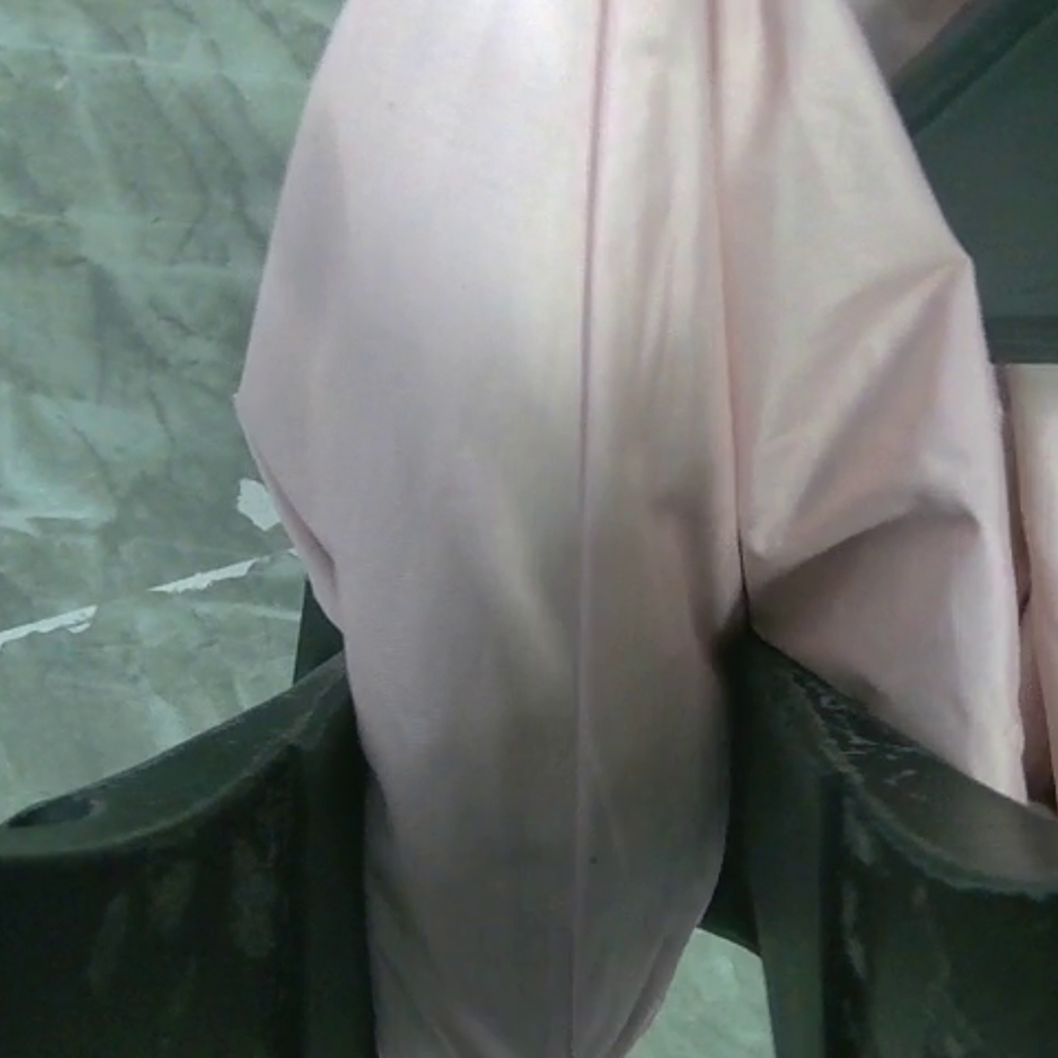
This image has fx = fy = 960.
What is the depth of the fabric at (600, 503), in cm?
11.0
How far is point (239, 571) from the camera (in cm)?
15.6
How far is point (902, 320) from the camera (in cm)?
9.8
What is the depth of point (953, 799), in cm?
8.2
